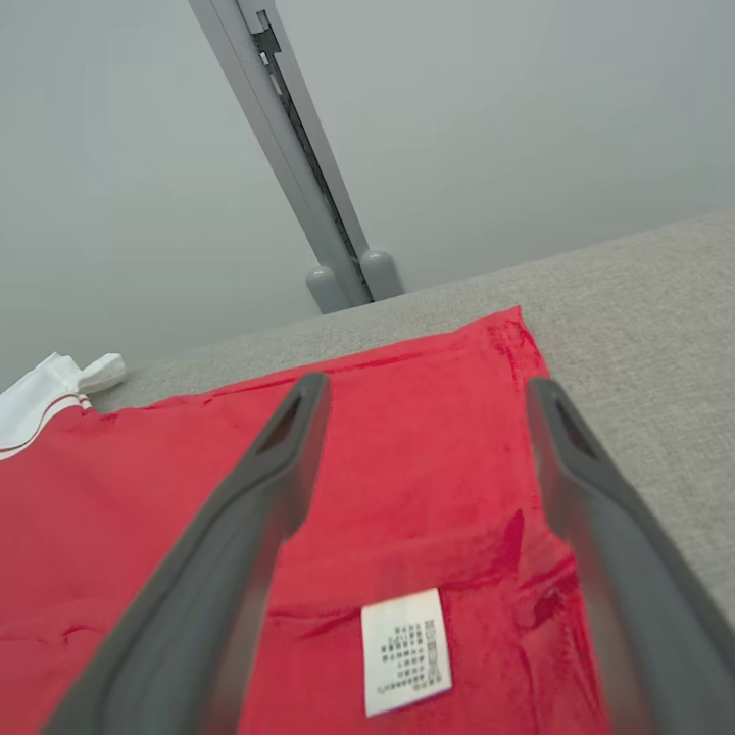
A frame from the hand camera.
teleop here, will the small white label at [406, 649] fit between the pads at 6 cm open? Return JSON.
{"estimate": true}
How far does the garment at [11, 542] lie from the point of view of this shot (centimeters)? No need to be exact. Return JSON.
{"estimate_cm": 24}
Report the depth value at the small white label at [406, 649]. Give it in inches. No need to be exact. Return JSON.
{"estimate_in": 6}
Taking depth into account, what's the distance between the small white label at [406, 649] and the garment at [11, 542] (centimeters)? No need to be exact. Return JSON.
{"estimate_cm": 22}
